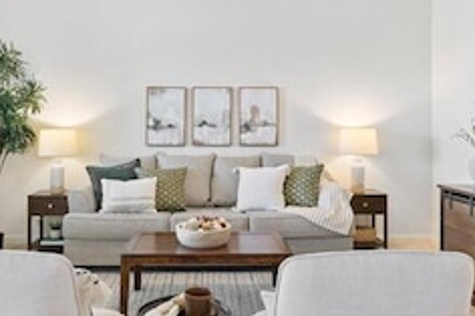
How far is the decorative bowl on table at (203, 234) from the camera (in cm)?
344.7
